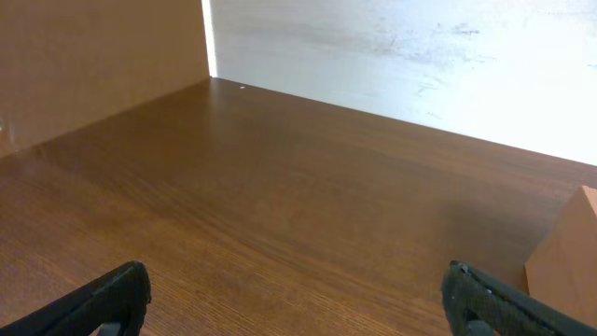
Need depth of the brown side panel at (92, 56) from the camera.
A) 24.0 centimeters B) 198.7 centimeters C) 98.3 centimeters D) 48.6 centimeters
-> D
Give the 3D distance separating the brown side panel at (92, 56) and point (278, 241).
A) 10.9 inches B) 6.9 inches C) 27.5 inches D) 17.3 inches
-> D
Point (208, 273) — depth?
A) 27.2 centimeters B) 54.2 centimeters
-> A
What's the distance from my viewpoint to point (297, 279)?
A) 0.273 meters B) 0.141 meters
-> A
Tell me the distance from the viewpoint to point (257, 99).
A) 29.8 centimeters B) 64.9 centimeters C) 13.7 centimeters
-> B
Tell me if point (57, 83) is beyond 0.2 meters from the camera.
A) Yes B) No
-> A
